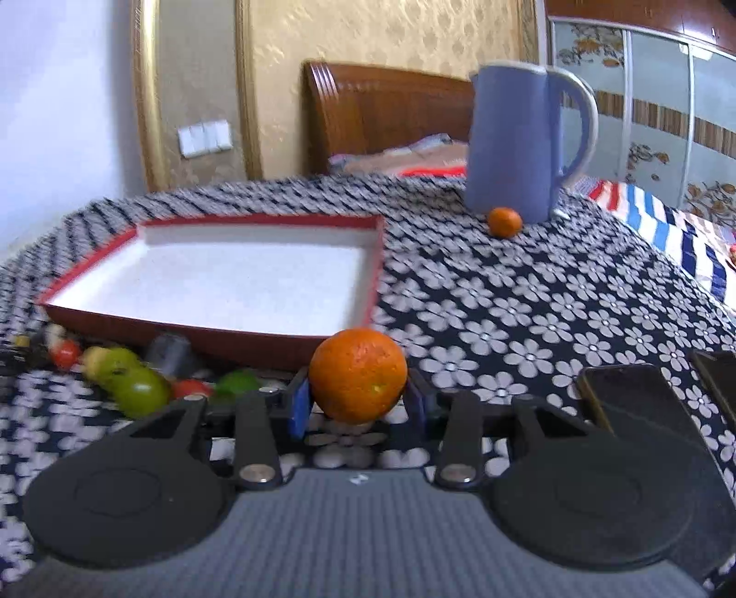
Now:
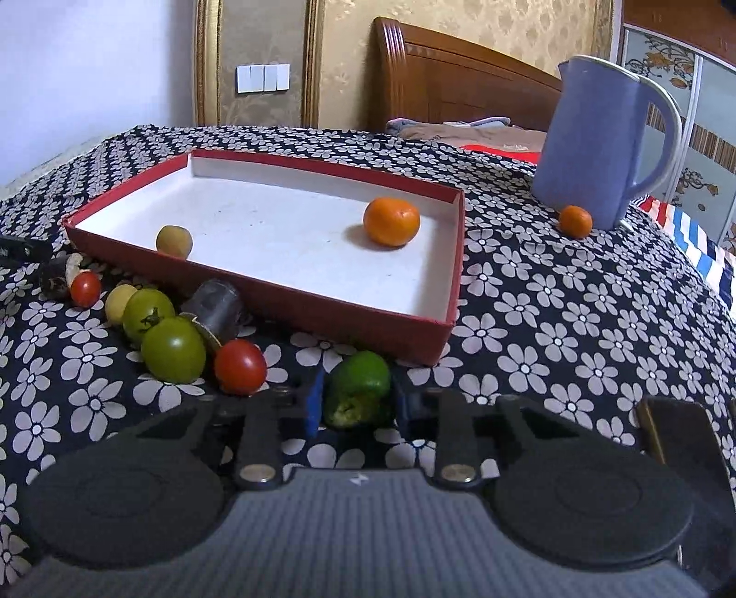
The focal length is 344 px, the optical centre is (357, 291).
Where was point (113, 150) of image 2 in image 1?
[75, 228]
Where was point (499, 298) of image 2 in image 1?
[424, 308]
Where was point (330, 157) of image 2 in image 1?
[270, 208]
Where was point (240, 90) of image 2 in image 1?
[185, 153]
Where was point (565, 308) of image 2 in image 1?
[492, 305]
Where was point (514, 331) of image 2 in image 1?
[439, 335]
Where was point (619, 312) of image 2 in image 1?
[552, 297]
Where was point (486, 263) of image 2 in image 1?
[411, 280]
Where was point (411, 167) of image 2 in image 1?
[345, 204]
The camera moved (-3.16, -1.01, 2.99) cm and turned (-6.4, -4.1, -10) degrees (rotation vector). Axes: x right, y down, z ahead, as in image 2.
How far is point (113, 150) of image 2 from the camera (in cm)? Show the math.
In image 1: (75, 228)
Lens distortion: too large to triangulate
Depth ≈ 53.7 cm
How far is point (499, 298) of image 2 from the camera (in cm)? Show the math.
In image 1: (424, 308)
Lens distortion: too large to triangulate
Depth ≈ 23.6 cm
